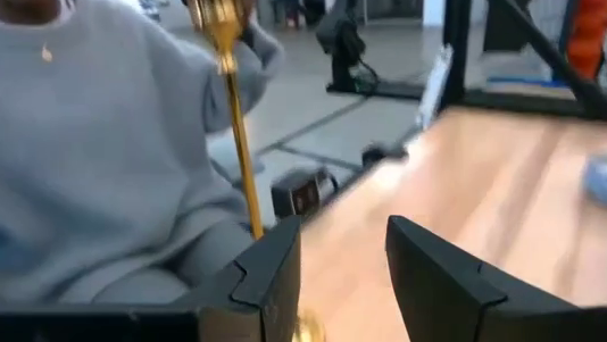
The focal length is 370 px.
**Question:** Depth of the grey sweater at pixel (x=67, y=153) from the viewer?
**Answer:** approx. 50.7 centimetres

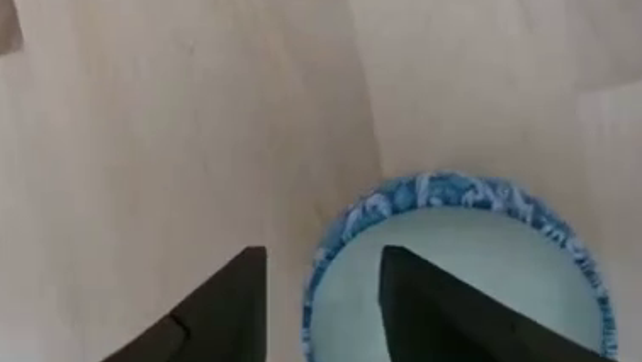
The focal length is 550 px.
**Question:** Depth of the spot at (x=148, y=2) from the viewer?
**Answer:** approx. 14.5 centimetres

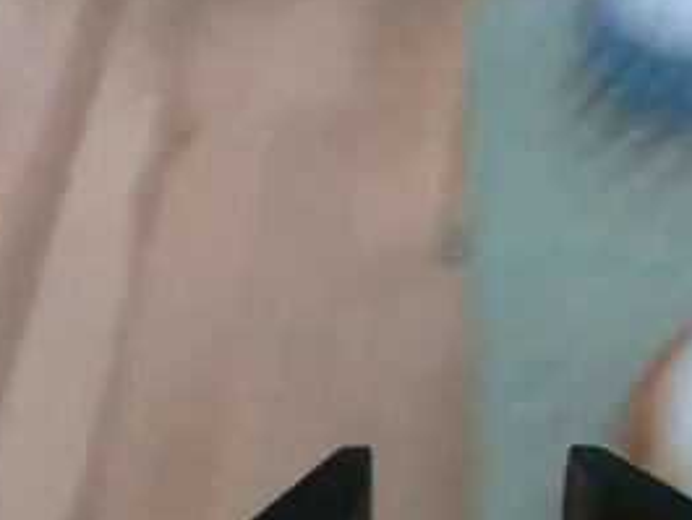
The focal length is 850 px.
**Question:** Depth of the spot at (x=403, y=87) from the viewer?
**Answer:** approx. 46.0 centimetres

